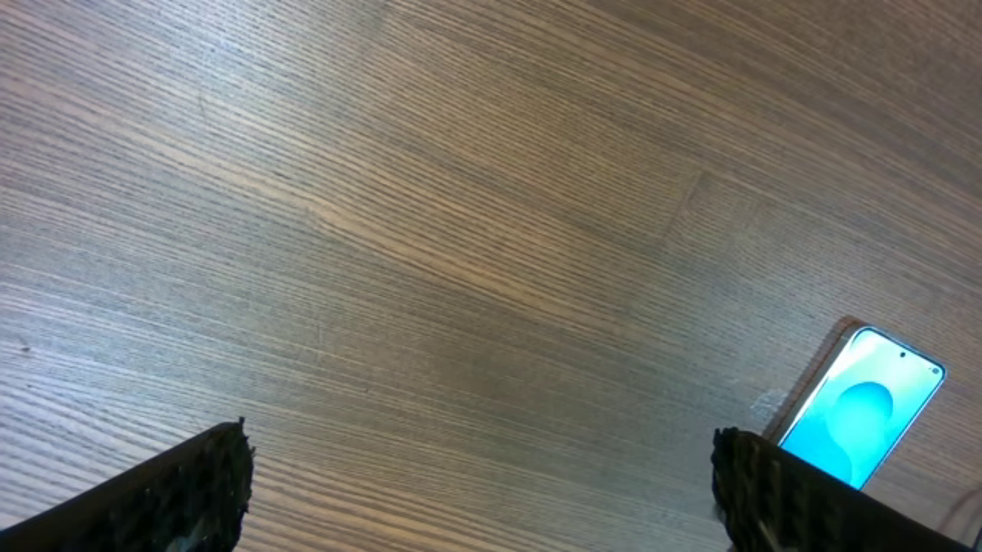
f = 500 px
How much lateral travel brings the tool tip in line with the phone in cm? No need to be exact. Tell me briefly.
Just about 22 cm right.
If the end effector travels 6 cm straight along where it's pointed, does it stop short of the phone?
Yes
